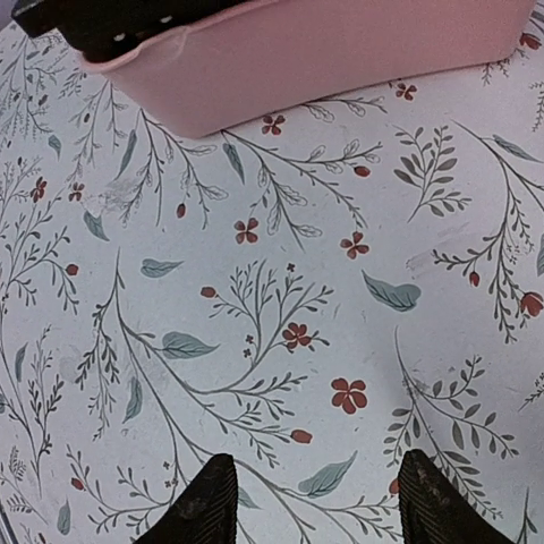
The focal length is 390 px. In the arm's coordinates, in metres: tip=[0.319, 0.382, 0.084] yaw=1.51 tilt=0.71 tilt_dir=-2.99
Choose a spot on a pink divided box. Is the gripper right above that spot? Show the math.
Pink divided box: pixel (261, 57)
Going straight down, the gripper lands at: (346, 425)
Error right in the image ≈ -0.025 m
Error up in the image ≈ 0.156 m
Image right, in the arm's axes = (cos(yaw), sin(yaw)) = (cos(1.51), sin(1.51)) = (0.061, 0.998)
Image up, in the arm's axes = (-sin(yaw), cos(yaw)) = (-0.998, 0.061)
Move = error right × image right + error up × image up = -0.025 × (0.061, 0.998) + 0.156 × (-0.998, 0.061) = (-0.157, -0.015) m
New position = tip + move = (0.319, 0.382) + (-0.157, -0.015) = (0.162, 0.367) m
Length of the move = √((-0.157)² + (-0.015)²) = 0.158 m
Lined up (within 0.02 m)? 0.158 ≥ 0.02, so no
